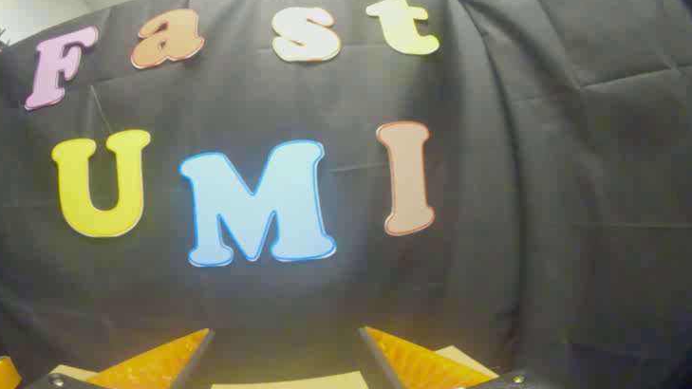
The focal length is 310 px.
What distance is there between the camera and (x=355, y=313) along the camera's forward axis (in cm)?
69.0

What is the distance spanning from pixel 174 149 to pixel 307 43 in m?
0.501

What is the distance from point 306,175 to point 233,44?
1.580 feet

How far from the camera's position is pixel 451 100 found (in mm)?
835

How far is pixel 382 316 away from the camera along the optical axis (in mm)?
710

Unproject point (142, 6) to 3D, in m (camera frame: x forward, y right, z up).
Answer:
(0.671, -0.650, 0.745)

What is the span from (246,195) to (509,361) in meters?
0.966

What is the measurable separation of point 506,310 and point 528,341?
138 millimetres

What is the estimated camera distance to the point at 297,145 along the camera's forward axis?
687 millimetres

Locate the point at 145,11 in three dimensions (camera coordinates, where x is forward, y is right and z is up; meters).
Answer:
(0.673, -0.628, 0.705)

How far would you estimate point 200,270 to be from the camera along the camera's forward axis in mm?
614

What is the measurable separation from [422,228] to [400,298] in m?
0.208

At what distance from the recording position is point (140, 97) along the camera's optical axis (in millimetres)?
632

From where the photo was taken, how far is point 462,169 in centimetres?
79.4

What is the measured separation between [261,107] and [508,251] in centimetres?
80.5

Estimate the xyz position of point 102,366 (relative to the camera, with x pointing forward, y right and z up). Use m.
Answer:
(0.492, -0.624, -0.546)

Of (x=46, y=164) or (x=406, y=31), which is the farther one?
(x=406, y=31)

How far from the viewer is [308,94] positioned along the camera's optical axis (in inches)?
28.70

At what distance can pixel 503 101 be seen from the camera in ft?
2.714

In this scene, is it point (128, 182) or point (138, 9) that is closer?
point (128, 182)

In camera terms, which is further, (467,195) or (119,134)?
(467,195)
